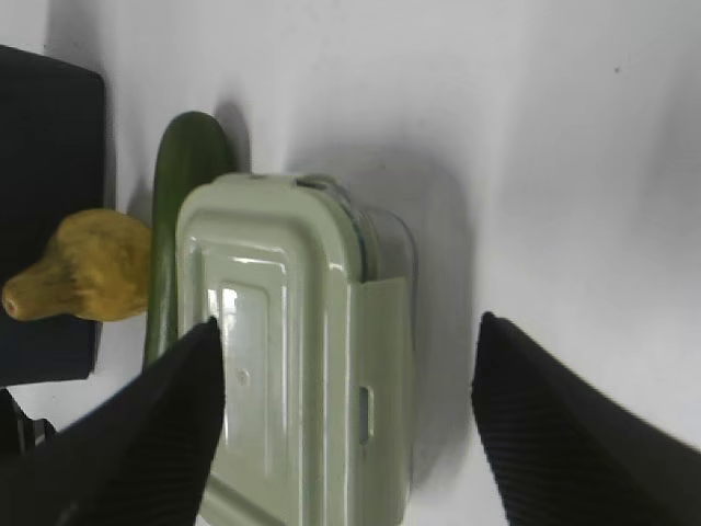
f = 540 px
depth of pixel <107, 236>
Report lengths in cm. 31 centimetres
Can you measure pixel <639, 423> to pixel <260, 375>, in cm? 14 centimetres
Tell me how far into the scene pixel <260, 375> sits, measured from the camera. Report lengths in cm. 19 centimetres
Which is at a greater distance from the camera, pixel <671, 462> or pixel <624, 166>? pixel <624, 166>
Camera distance of pixel <585, 238>, in cm? 17 centimetres
Need depth of pixel <541, 356> from the camera. Report lengths in cm. 10 centimetres
